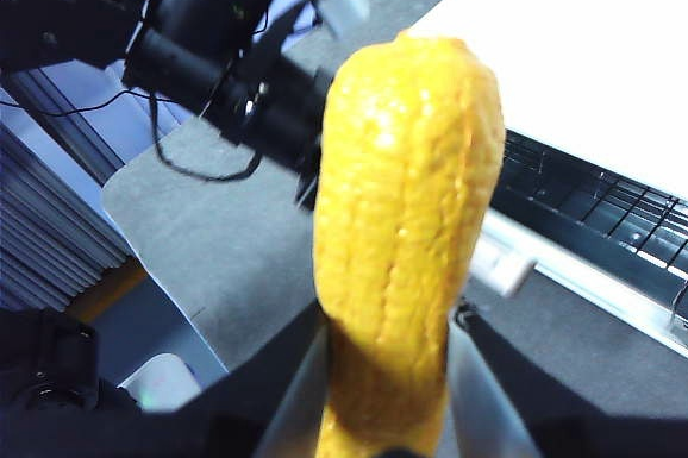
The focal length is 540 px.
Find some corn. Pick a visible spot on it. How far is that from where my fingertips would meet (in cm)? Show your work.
Where the fingertips would meet: at (389, 312), depth: about 13.4 cm
Corn: at (402, 270), depth: about 10.8 cm
Ahead = object depth - fingertip depth = 10.8 - 13.4 = -2.6 cm
Right of the fingertips: about 0.3 cm
Down from the fingertips: about -1.3 cm
Straight-line distance = sqrt(ahead^2 + right^2 + down^2) = sqrt((-2.6)^2 + 0.3^2 + (-1.3)^2) = 2.9 cm
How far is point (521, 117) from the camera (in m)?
0.36
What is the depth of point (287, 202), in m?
0.66
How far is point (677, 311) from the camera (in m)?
0.41
